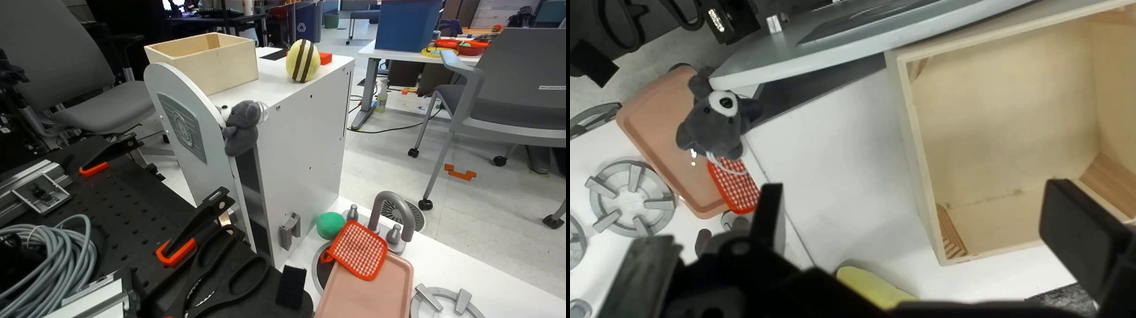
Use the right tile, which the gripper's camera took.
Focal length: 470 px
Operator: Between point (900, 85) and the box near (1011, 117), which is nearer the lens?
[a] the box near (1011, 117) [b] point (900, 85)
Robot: [b]
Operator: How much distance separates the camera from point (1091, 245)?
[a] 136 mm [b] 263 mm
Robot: [a]
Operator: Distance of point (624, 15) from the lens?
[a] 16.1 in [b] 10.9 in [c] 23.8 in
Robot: [a]
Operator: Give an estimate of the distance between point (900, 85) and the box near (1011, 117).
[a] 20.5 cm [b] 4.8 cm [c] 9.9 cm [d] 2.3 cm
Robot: [c]
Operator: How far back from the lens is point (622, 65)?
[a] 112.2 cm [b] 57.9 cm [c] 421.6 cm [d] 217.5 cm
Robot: [a]
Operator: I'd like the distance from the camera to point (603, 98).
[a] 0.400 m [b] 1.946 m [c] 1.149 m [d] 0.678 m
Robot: [c]
